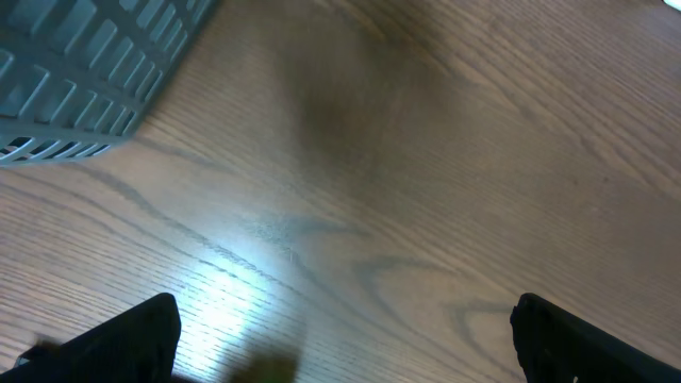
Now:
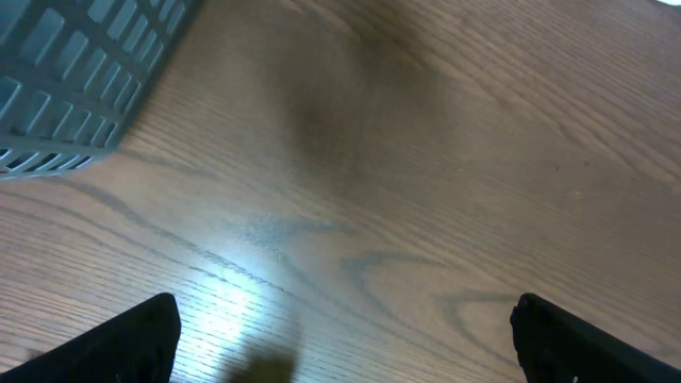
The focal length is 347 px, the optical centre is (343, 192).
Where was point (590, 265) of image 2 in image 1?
[601, 282]
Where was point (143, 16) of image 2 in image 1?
[171, 5]
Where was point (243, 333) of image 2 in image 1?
[249, 330]
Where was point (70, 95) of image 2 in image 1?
[95, 83]
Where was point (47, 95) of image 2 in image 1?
[73, 83]
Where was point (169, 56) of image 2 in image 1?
[191, 45]
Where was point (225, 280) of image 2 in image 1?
[234, 275]
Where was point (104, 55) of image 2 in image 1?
[131, 44]
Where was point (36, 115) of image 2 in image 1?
[61, 104]
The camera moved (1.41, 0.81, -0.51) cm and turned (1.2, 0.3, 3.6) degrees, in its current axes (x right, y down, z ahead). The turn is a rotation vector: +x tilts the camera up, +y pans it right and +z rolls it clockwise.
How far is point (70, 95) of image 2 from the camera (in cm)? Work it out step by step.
Match in image 1: (95, 83)
Lens distortion: small
Corrected for the turn = (95, 83) rotated by (-1.2, -0.3, -3.6) degrees = (88, 106)
Disparity in x = 88 - 70 = 18 px
Pixels from centre = 88 - 343 = -255 px
Depth = (focal length × move right - pixels from centre × move ahead) / disparity = (347 × 1.41 - (-255) × (-0.51)) / 18 = (489.27 - 130.05) / 18 = 359.22 / 18 = 20.0 cm
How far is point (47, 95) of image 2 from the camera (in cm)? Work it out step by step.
Match in image 1: (73, 83)
Lens distortion: small
Corrected for the turn = (73, 83) rotated by (-1.2, -0.3, -3.6) degrees = (66, 108)
Disparity in x = 66 - 47 = 19 px
Pixels from centre = 66 - 343 = -277 px
Depth = (focal length × move right - pixels from centre × move ahead) / disparity = (347 × 1.41 - (-277) × (-0.51)) / 19 = (489.27 - 141.27) / 19 = 348 / 19 = 18.3 cm
